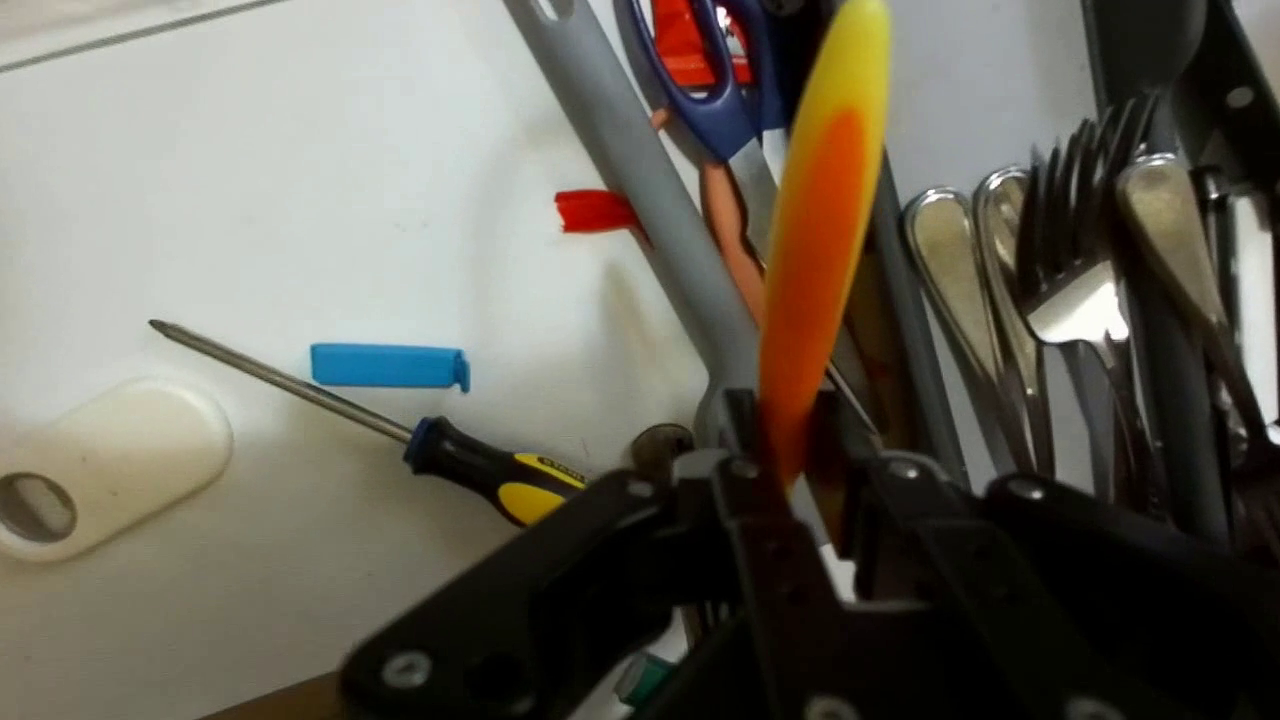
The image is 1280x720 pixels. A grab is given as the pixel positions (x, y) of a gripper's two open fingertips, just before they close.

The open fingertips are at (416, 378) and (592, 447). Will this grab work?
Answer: No

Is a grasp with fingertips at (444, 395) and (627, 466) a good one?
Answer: No

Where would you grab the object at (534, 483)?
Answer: [[472, 510], [510, 415]]

